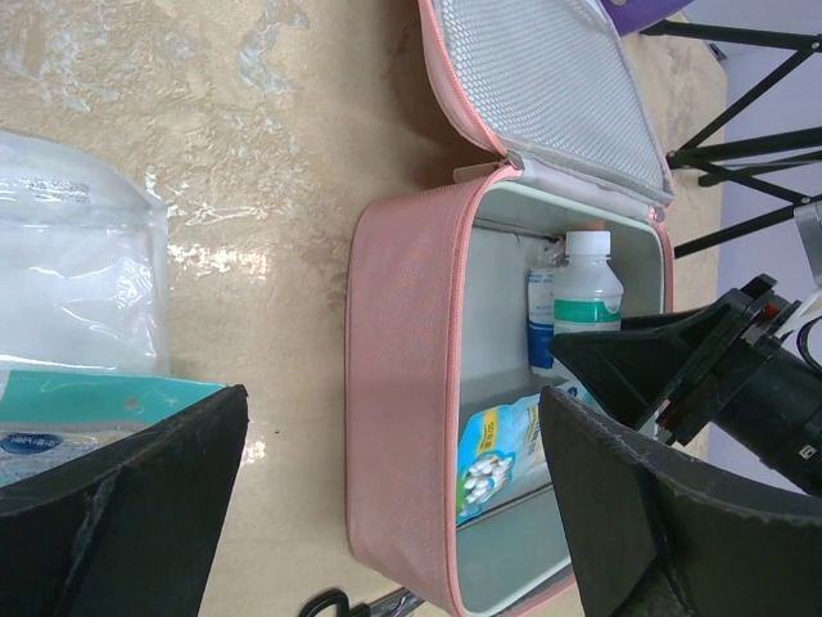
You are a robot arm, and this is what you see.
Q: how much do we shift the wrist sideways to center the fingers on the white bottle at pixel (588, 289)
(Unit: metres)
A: Probably 0.122 metres to the right.
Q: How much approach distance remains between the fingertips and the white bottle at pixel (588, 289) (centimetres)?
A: It's 15.2 centimetres.
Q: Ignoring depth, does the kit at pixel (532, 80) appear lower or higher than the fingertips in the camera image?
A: The kit at pixel (532, 80) is higher in the camera image.
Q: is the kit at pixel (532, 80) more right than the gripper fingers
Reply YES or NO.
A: YES
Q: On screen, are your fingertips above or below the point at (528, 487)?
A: The fingertips appear above the point at (528, 487) in the photo.
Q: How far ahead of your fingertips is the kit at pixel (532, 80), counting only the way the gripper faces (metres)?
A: About 0.208 metres, forward only.
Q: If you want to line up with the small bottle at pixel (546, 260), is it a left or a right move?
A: From what I can see, right.
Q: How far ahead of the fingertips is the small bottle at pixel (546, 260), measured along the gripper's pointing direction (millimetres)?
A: 195 millimetres more.
